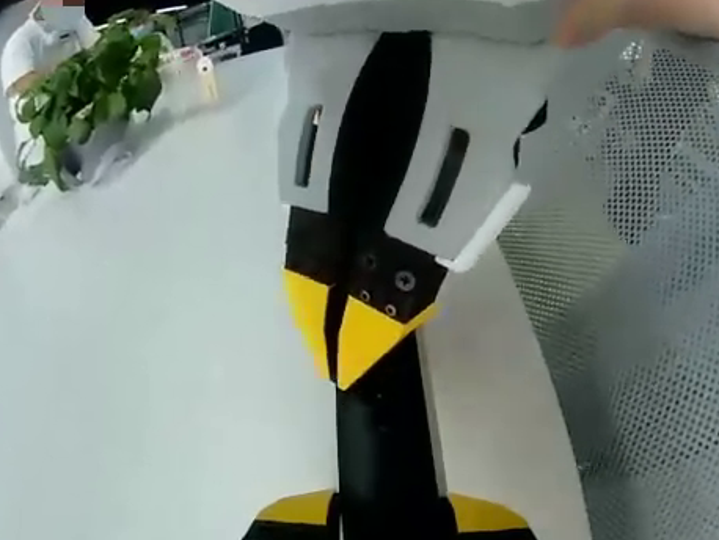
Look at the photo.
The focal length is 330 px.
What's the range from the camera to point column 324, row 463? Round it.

Approximately 13 cm.

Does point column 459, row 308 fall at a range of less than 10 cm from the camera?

No.

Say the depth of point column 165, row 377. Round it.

Depth: 16 cm.

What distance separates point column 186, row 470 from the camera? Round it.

It's roughly 12 cm from the lens.

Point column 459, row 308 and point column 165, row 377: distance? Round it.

roughly 17 cm

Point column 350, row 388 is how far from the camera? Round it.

Roughly 13 cm.

